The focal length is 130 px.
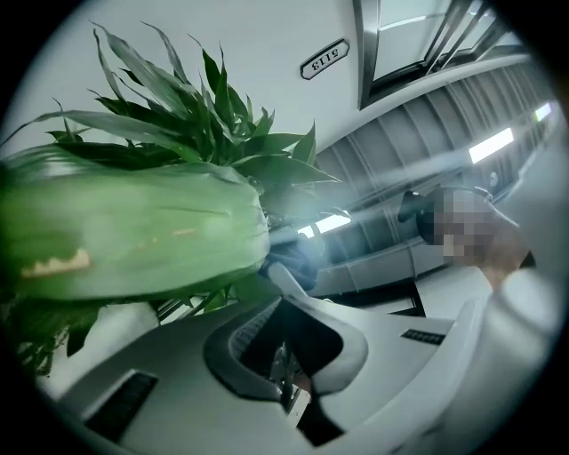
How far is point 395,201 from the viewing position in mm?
1576

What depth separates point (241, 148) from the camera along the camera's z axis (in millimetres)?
273

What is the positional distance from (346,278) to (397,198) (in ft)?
4.926

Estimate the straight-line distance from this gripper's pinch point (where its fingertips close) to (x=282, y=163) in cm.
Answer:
19.3

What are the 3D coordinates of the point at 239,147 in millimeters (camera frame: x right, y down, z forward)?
(-98, -178, 268)

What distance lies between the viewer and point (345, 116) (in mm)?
1004

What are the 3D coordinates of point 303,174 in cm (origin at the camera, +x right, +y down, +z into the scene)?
(3.0, -7.8, 19.3)

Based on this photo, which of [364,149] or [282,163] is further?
[364,149]

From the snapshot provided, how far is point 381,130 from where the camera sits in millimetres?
1356

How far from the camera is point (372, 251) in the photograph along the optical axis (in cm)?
201.8

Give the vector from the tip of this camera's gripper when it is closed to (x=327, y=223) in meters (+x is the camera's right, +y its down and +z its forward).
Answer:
(0.637, -0.096, 1.803)

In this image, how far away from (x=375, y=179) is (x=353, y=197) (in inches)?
16.74

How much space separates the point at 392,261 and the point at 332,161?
69.26 inches

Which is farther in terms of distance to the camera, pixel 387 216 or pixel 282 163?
pixel 387 216

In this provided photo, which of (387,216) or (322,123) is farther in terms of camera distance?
(387,216)

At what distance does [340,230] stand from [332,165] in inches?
41.63

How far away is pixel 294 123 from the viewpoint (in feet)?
2.582

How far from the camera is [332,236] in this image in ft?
7.444

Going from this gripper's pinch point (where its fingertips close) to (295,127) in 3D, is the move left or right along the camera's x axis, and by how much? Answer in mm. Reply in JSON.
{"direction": "right", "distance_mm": 80}

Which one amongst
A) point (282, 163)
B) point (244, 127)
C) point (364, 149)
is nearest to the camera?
point (282, 163)

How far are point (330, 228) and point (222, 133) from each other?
1920mm

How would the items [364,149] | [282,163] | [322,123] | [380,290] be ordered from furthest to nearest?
1. [380,290]
2. [364,149]
3. [322,123]
4. [282,163]

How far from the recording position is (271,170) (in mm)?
237

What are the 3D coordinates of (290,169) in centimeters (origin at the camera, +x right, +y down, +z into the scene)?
(1.1, -9.3, 20.8)

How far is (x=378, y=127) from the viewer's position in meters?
1.364

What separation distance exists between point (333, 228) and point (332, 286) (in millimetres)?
1092

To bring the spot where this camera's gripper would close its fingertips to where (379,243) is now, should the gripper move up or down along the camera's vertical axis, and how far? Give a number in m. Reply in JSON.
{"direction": "down", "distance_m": 0.236}
